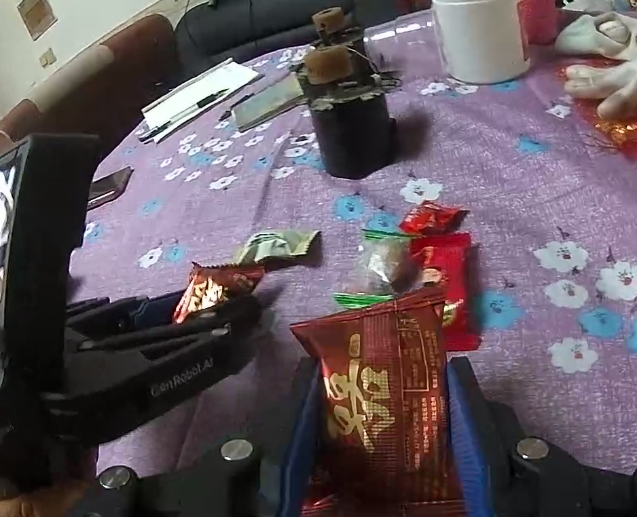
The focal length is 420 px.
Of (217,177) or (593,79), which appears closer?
(593,79)

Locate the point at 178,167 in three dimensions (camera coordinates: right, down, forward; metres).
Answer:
(-0.164, -0.103, 0.456)

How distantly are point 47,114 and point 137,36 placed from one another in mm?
591

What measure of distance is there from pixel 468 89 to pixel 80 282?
414mm

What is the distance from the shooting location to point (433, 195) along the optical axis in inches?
10.26

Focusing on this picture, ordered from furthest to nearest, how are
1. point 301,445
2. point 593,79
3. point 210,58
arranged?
point 210,58
point 593,79
point 301,445

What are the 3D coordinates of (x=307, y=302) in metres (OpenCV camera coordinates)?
(-0.006, 0.025, 0.237)

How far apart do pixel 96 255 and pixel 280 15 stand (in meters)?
1.260

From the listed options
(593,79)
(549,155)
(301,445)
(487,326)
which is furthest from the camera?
(593,79)

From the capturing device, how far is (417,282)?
0.214 metres

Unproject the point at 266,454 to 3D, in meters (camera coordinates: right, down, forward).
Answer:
(-0.012, 0.039, 0.077)

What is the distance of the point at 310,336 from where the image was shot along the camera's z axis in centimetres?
12.6

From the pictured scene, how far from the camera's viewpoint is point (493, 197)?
0.779 ft

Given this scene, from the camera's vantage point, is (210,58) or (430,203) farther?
(210,58)

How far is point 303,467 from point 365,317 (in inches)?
2.17

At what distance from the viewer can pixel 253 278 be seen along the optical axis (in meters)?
0.243

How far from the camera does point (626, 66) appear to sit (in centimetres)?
22.8

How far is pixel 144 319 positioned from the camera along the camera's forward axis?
0.705 ft

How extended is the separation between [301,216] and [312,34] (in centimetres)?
125.6

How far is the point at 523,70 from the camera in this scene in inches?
13.12

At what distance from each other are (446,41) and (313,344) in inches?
13.21

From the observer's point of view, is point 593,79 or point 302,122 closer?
point 593,79

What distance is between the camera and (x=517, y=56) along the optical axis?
0.322 metres
